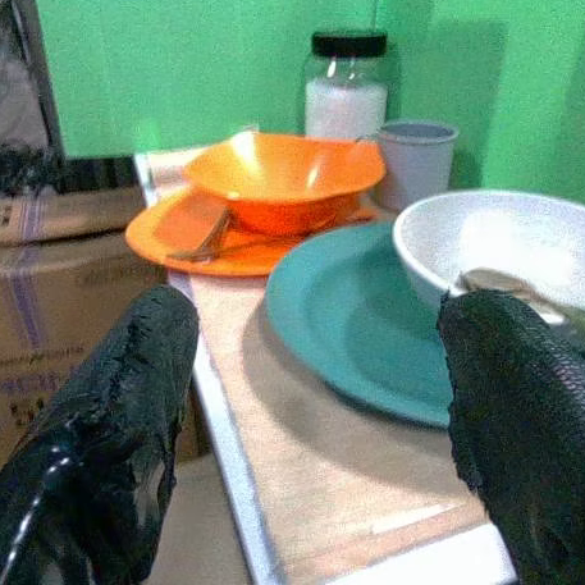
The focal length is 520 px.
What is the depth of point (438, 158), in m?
0.519
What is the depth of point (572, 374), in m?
0.067
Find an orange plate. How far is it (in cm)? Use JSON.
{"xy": [177, 223], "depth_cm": 50.1}
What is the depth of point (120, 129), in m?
0.739
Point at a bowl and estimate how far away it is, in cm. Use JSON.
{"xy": [286, 184], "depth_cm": 55.4}
